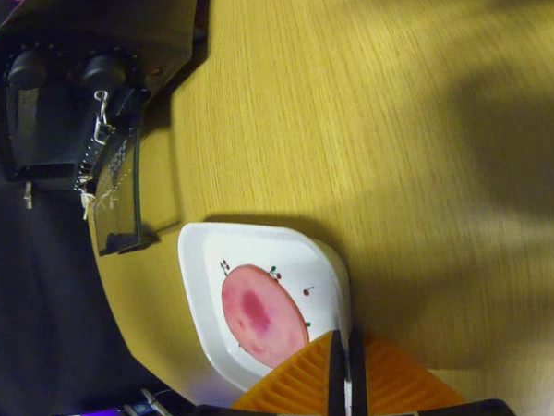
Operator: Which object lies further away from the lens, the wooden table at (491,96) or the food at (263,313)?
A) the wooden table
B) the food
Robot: B)
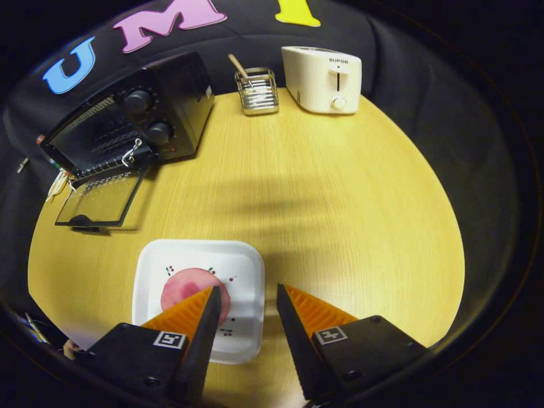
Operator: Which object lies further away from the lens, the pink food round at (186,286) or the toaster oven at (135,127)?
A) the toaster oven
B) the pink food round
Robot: A)
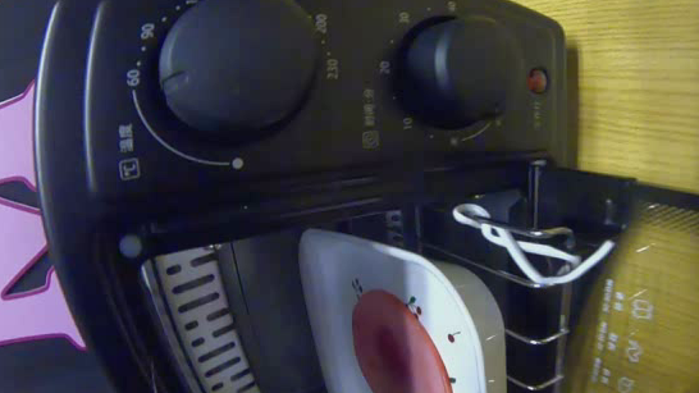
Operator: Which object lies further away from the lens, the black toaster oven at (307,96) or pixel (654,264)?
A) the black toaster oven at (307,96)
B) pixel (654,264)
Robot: B)
